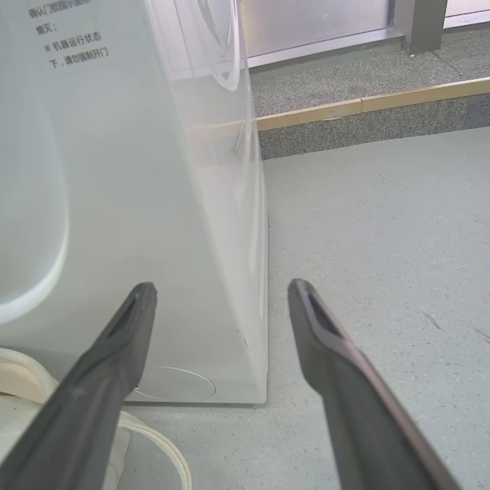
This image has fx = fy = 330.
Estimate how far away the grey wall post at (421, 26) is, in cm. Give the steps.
Real size ≈ 12.6 cm
Endpoints: (394, 26), (442, 26)
Size in pixels = 442 - 394 = 48 px
Distance = focal length · real size / size in pixels = 330 · 12.6 / 48 = 86.6 cm
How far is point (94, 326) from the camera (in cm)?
31.7
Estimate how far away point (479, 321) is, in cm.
48.1
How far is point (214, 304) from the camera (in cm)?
27.2
